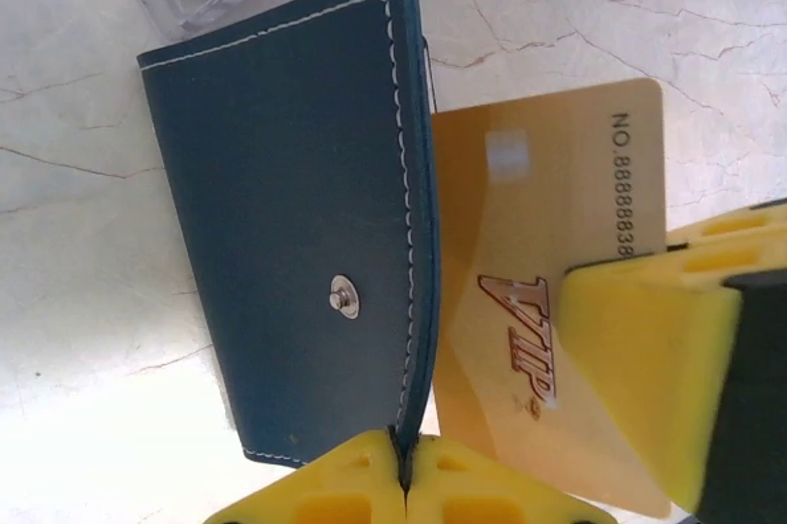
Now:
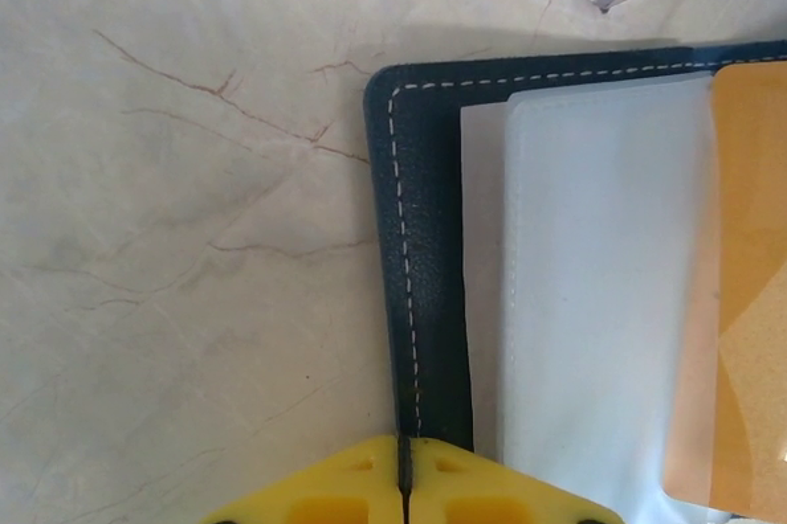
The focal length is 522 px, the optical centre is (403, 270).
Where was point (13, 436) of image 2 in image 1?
out of view
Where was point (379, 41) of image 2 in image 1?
[9, 68]
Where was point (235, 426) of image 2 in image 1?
out of view
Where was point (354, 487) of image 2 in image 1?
on the gripper
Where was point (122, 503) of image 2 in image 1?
out of view
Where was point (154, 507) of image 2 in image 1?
out of view
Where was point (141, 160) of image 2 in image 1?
out of view
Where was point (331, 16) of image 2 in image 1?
out of view
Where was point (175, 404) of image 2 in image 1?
out of view
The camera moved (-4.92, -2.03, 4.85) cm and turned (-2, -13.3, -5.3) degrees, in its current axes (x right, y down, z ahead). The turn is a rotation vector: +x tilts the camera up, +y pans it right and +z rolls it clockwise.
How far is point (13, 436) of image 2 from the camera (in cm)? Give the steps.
Match in image 1: out of view, so can't triangulate
Depth ≈ 7.6 cm
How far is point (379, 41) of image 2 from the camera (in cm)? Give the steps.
Match in image 1: (9, 68)
Lens distortion: small
With the camera's turn undone = (9, 68) rotated by (2, 13.3, 5.3) degrees = (187, 47)
Shift in x = 187 − 379 = -192 px
Pixels from centre = 187 − 403 = -216 px
Depth = (focal length × move right − pixels from centre × move ahead) / shift = (522 × (-4.92) − (-216) × 4.85) / (-192) = (-2568.24 − (-1047.6)) / (-192) = -1520.64 / (-192) = 7.9 cm
